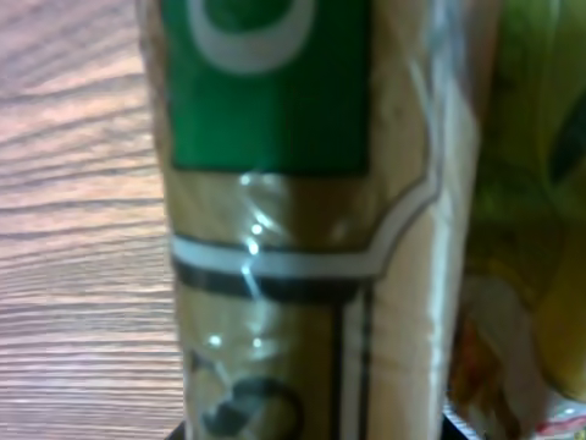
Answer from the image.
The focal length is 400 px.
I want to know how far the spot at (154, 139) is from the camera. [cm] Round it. About 12 centimeters from the camera.
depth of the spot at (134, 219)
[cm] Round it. Depth: 13 centimeters.
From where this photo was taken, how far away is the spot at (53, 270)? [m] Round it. 0.15 meters from the camera.
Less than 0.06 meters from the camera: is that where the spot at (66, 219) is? no
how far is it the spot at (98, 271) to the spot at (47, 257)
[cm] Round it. Straight line: 2 centimeters.
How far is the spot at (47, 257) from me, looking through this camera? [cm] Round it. It's 15 centimeters away.
